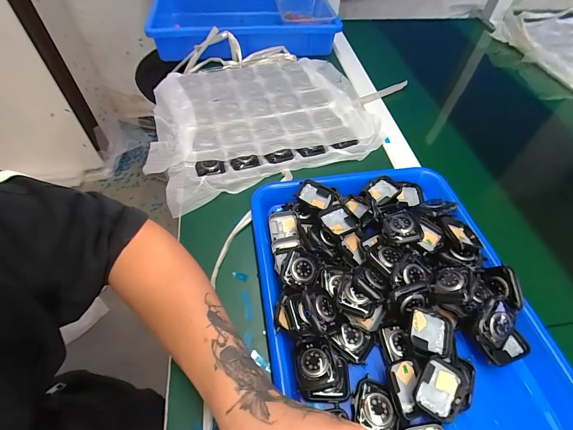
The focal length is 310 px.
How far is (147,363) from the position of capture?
98.0 centimetres

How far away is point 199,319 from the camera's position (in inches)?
9.34

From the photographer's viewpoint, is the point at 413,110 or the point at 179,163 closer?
the point at 179,163

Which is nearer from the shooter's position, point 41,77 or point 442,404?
point 442,404

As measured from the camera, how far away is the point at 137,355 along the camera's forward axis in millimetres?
981

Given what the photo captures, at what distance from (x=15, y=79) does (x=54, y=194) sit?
104.7 cm

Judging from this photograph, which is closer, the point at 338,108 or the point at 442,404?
the point at 442,404

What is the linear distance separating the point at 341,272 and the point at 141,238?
0.20 metres

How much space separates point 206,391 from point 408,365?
0.579 ft

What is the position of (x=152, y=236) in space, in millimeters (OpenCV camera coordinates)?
(-130, 21, 300)

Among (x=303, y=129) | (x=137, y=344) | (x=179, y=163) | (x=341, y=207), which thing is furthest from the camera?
(x=137, y=344)

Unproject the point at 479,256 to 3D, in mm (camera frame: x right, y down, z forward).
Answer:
(201, 43, 322)

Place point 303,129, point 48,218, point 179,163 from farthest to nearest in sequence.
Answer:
point 303,129 > point 179,163 > point 48,218

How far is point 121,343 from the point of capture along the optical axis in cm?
99.1

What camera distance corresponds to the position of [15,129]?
1032 mm

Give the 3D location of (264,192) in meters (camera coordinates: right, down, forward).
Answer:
(-0.027, -0.028, 0.382)

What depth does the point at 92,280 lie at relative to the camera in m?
0.28

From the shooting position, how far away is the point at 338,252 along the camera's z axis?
336 millimetres

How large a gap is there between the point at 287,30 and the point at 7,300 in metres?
0.59

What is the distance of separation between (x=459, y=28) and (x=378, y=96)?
0.49 meters

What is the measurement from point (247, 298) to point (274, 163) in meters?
0.19

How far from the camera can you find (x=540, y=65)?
2.099ft

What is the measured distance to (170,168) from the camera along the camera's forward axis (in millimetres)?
431
